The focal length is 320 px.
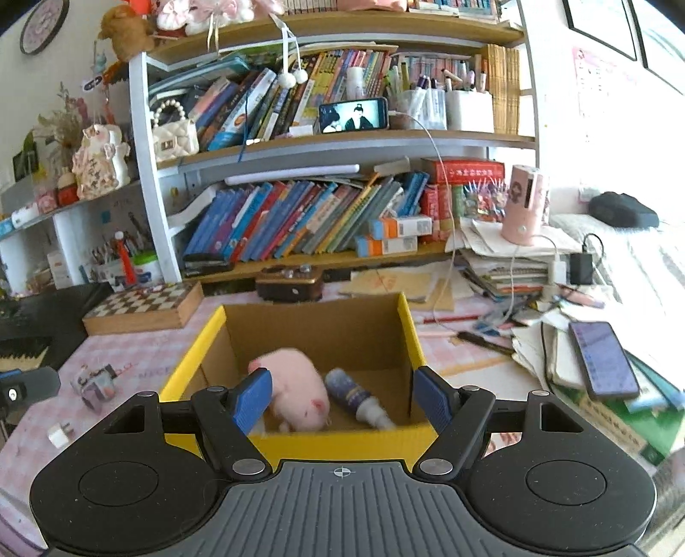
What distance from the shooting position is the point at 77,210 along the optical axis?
743 millimetres

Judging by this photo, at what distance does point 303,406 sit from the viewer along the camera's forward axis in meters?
0.32

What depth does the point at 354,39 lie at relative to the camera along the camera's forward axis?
58.9 cm

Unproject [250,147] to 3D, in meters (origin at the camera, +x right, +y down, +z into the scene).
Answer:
(-0.200, -0.318, 0.610)

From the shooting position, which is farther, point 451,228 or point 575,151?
point 575,151

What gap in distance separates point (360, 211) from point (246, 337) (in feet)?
1.52

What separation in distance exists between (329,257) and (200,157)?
0.39 meters

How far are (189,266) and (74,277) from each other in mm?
462

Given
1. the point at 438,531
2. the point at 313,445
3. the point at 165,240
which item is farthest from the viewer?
the point at 165,240

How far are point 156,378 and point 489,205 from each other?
2.674ft

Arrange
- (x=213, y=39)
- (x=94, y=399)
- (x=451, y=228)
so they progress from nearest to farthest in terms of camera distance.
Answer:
(x=94, y=399) → (x=213, y=39) → (x=451, y=228)

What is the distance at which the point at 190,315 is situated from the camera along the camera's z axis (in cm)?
63.1

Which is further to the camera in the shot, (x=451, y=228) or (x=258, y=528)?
(x=451, y=228)

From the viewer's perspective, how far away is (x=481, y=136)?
0.63 m

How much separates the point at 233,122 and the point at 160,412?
723 mm

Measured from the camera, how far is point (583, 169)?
945mm

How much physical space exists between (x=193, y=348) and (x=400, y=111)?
601 mm

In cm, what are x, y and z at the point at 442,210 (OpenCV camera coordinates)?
(25.7, -22.6, 78.8)

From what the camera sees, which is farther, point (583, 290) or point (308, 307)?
point (583, 290)

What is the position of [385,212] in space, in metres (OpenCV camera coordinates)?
(0.103, -0.208, 0.767)

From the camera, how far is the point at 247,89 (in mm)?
586

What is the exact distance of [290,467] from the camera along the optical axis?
0.185ft

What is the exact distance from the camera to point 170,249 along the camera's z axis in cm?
67.2
